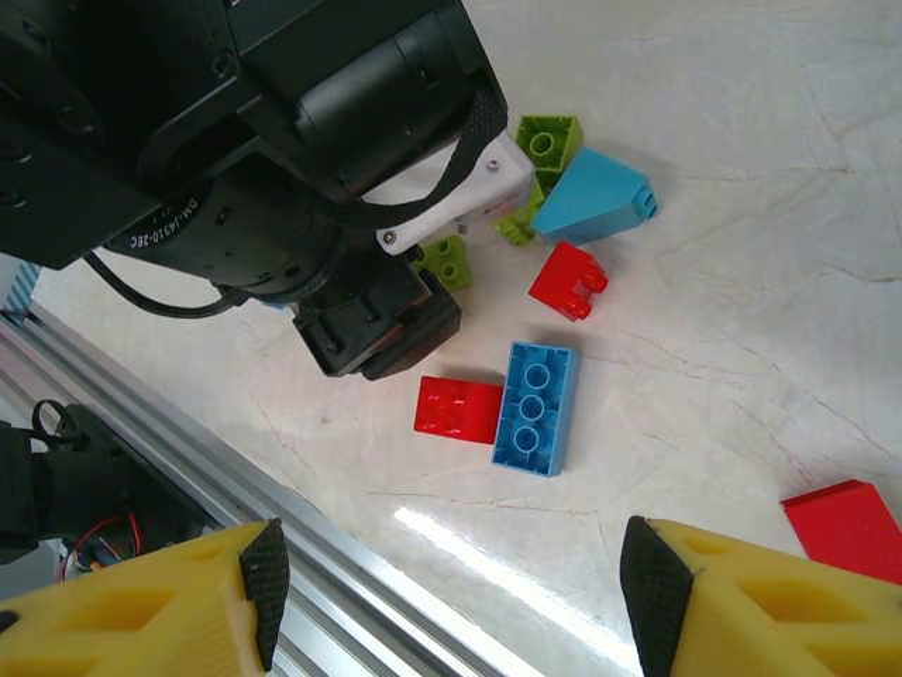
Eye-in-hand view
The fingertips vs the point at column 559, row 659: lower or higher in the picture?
The fingertips are higher in the picture.
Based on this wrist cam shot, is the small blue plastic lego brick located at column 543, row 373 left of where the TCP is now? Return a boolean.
false
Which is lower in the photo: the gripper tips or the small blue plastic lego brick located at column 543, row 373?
The gripper tips are lower in the photo.
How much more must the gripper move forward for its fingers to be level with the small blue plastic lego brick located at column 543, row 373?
Close to 7.0 in.
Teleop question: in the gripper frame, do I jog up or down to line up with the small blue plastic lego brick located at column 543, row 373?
Go down.
